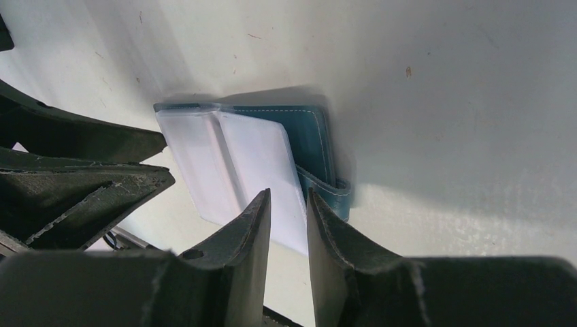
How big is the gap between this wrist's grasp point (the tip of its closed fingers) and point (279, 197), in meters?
0.026

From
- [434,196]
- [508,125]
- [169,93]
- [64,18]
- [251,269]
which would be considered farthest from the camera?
[64,18]

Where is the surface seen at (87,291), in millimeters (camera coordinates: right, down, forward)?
(-21, 13, 30)

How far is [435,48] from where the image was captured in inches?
3.93

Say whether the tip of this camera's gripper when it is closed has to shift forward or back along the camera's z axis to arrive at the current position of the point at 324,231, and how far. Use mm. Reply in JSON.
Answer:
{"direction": "back", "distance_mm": 58}

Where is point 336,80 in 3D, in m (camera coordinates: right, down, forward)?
(0.020, -0.037, 0.129)

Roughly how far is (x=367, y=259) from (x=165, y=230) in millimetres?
388

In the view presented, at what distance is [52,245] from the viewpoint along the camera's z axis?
0.557 feet

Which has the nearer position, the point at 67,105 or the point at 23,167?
the point at 23,167

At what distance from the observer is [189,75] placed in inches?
7.61

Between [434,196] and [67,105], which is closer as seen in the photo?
[434,196]

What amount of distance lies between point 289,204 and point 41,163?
13.3 cm

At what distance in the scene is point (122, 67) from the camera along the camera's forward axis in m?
0.245

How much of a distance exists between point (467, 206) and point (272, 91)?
0.105 meters

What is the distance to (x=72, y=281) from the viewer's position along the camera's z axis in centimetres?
3.1

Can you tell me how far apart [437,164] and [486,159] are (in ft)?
0.057

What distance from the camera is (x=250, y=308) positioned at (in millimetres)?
75

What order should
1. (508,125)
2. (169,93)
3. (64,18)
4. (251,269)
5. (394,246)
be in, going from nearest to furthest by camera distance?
(251,269), (508,125), (394,246), (169,93), (64,18)

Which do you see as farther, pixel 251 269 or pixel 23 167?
pixel 23 167

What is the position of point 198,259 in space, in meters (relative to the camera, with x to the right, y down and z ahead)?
(-0.021, 0.022, 0.067)

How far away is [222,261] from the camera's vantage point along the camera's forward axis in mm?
66

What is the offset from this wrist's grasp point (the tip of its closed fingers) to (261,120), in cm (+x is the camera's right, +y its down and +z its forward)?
(-1.4, -4.0, 0.7)

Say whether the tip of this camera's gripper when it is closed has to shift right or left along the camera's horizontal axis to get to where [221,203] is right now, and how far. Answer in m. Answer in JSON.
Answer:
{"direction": "left", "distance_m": 0.051}

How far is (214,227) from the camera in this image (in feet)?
0.951

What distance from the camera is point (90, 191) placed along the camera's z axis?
0.560 feet

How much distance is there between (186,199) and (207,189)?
0.279 ft
